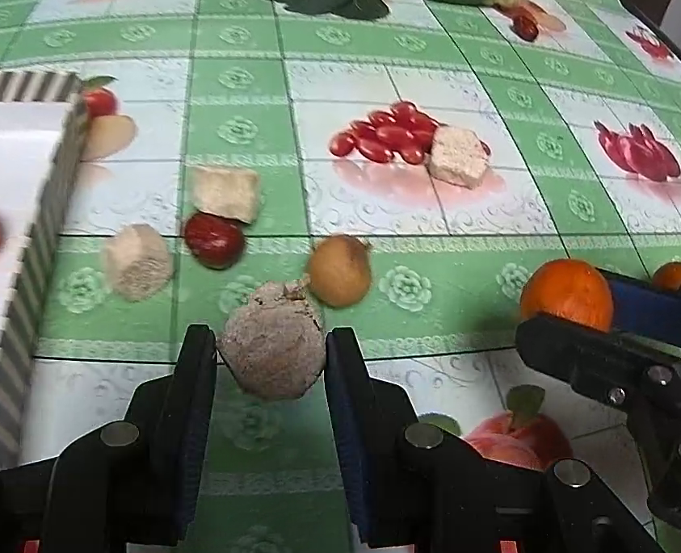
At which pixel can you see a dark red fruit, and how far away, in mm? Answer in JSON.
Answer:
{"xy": [215, 238], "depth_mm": 195}

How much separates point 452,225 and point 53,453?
20.3 cm

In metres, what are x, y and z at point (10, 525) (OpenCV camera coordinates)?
(-0.052, 0.044, 0.062)

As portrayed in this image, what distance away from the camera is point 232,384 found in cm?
17.8

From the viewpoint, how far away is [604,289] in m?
0.15

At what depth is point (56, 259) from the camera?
0.19 meters

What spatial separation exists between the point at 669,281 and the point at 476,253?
0.11m

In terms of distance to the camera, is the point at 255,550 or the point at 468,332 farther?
the point at 468,332

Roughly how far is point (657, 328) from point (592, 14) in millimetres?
502

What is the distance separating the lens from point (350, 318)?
0.20 meters

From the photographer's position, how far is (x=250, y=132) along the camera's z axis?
25.4cm

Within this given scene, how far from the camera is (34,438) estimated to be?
14.8 centimetres

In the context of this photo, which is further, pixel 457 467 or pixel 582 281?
pixel 582 281

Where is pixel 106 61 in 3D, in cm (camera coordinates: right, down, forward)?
(-14.7, -13.6, 27.1)

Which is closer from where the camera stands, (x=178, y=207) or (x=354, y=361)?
(x=354, y=361)

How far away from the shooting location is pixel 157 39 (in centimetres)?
29.3

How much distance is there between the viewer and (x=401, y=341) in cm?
20.2

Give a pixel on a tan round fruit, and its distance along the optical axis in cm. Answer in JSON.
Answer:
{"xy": [338, 269], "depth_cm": 19.1}

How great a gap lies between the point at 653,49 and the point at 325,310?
21.58 inches
